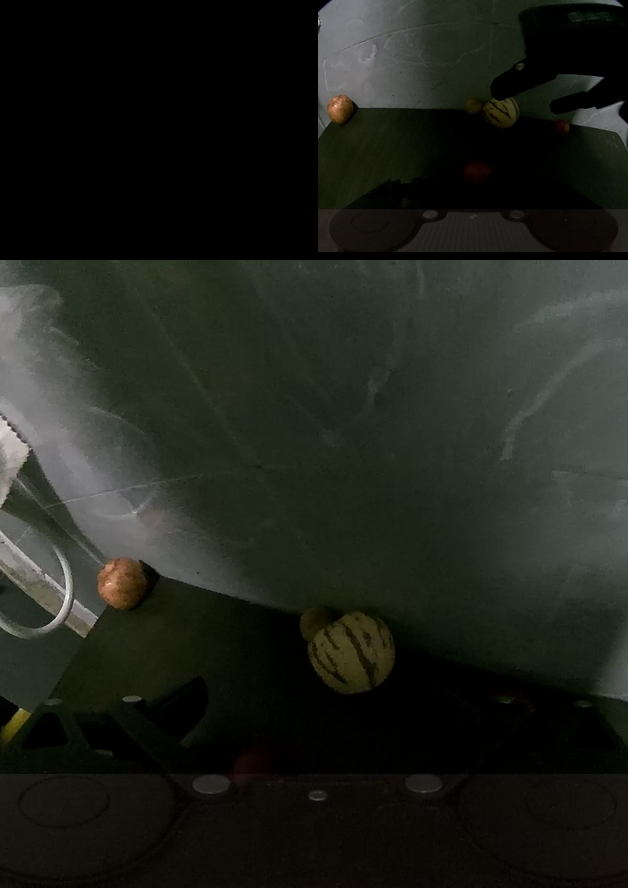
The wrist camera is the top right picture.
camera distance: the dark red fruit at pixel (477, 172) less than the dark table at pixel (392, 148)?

Yes.

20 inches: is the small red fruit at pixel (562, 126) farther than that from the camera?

No.

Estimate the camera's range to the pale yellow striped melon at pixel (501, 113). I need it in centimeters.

Approximately 18.7 centimeters.

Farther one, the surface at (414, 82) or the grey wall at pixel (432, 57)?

The surface at (414, 82).

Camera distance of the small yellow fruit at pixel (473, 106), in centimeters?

Approximately 21.9 centimeters.

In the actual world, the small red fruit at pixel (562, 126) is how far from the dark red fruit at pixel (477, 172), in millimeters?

Approximately 151 millimeters.

